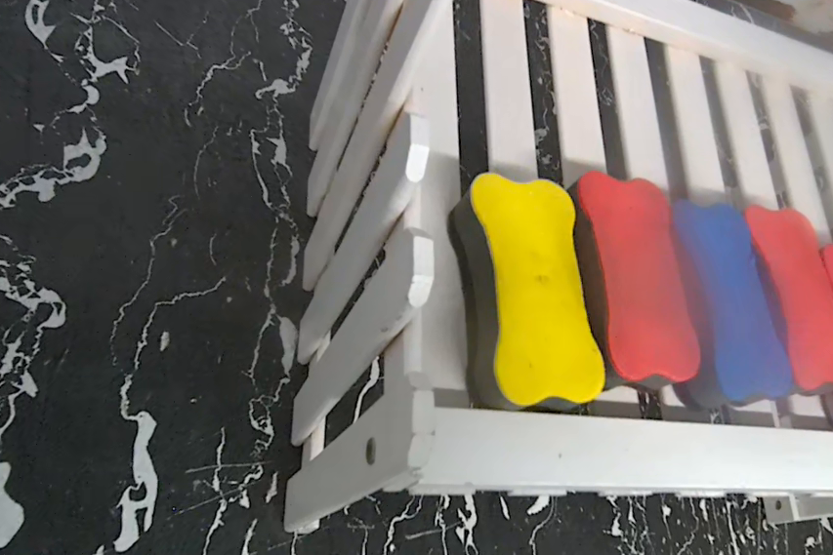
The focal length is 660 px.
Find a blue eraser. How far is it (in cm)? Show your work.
Position in the image: (745, 355)
Edge pixels: (728, 206), (739, 403)
Size in the image = √((739 - 728)² + (403 - 206)²) = 197 px
True size ≈ 7.1 cm
Distance from the camera = focal length · true size / size in the image = 660 · 7.1 / 197 = 23.8 cm
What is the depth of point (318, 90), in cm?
34.3
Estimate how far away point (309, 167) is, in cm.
35.6
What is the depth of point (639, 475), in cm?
19.9
